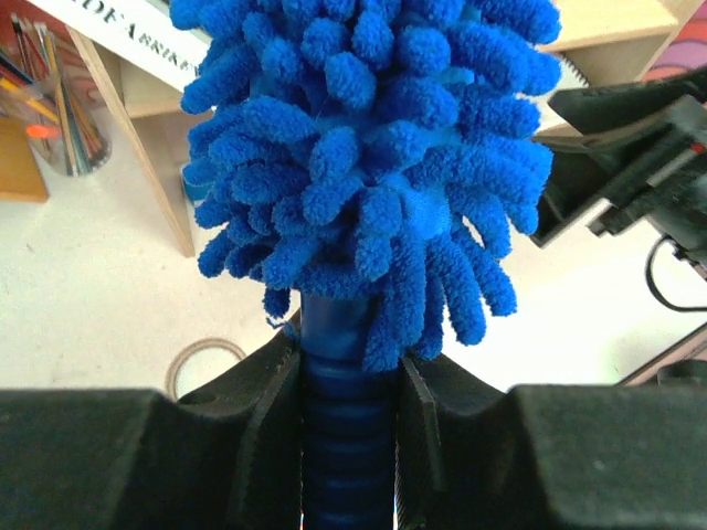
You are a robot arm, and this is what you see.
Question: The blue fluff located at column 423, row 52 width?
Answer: Approximately 10 mm.

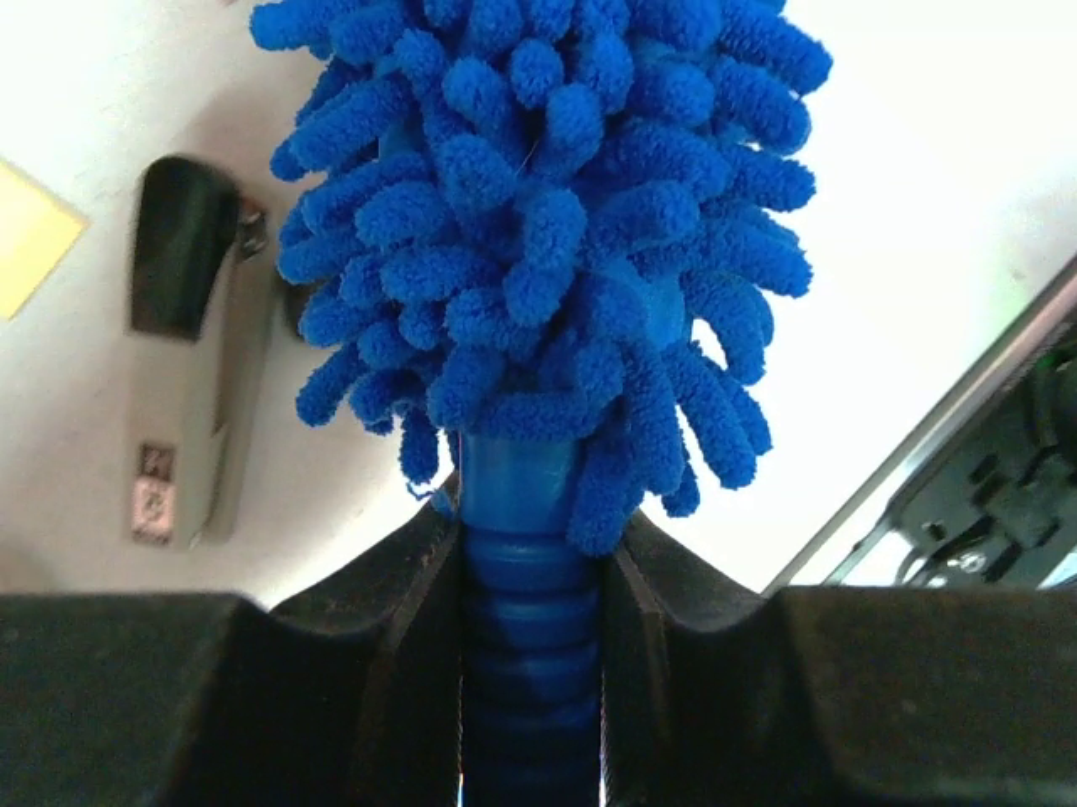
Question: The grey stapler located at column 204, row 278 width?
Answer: Approximately 52 mm.

